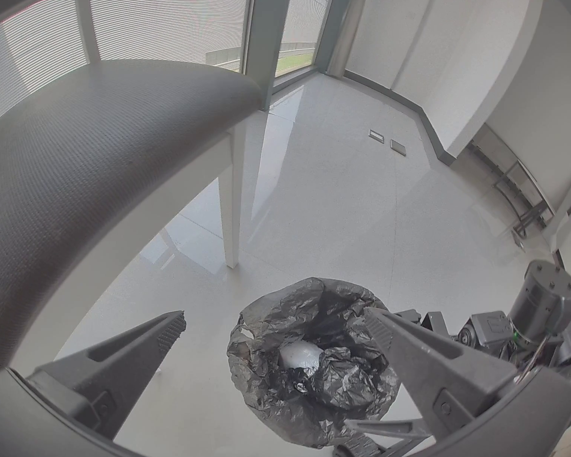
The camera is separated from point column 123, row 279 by 40.5 centimeters.
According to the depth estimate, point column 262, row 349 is 21.8 centimeters from the camera.
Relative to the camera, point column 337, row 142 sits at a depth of 98.1 centimeters.
